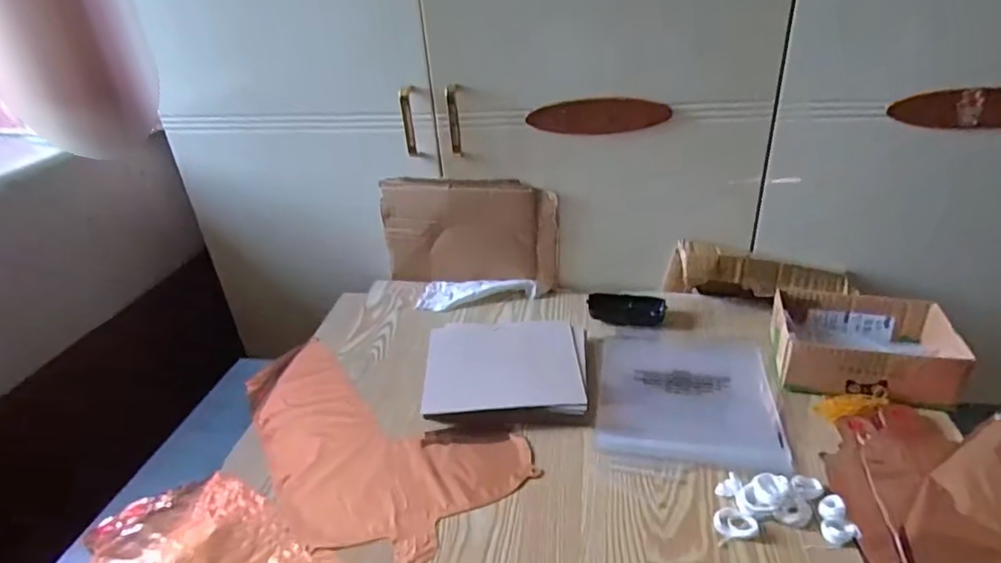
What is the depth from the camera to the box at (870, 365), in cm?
68.0
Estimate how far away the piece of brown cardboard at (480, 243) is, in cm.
88.6
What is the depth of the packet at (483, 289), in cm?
88.1
